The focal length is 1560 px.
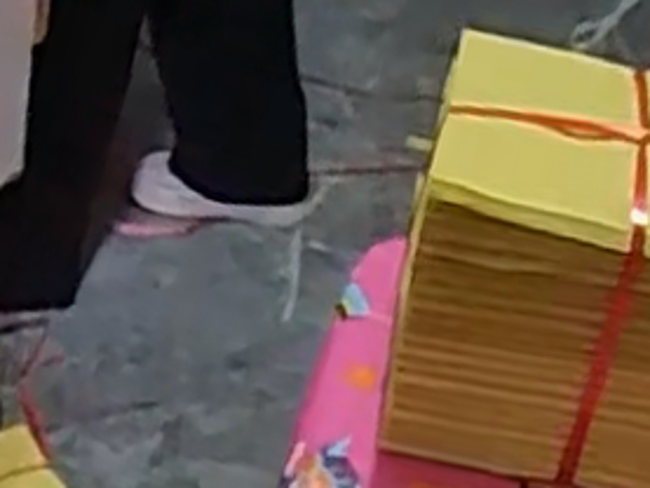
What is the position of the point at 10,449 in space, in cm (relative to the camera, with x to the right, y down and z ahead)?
(-29.6, 19.3, 147.8)

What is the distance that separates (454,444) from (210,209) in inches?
54.52

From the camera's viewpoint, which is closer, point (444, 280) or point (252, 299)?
point (444, 280)

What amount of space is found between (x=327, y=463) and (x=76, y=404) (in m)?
1.188

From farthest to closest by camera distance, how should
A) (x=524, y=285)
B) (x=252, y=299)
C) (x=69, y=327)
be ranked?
(x=252, y=299) → (x=69, y=327) → (x=524, y=285)

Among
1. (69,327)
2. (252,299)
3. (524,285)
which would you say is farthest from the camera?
(252,299)

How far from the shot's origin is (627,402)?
58.9 cm

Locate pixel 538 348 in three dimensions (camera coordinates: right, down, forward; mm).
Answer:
(78, 38, 581)

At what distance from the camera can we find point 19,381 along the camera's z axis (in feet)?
5.607

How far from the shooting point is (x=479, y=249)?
55.9 cm

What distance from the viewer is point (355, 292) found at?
0.701m

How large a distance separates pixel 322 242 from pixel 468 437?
1.382m

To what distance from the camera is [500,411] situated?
603mm

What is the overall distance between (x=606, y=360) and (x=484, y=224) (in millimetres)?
72

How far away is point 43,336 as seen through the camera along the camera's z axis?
1.751 metres

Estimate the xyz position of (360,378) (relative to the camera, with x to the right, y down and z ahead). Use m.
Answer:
(0.015, 0.056, 0.664)

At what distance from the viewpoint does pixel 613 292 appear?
556mm

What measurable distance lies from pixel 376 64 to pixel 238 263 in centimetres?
45.5

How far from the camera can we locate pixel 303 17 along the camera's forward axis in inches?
92.16

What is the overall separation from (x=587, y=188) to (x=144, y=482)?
1088 mm

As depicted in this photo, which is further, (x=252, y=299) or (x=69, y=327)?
(x=252, y=299)

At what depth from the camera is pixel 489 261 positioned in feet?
1.837
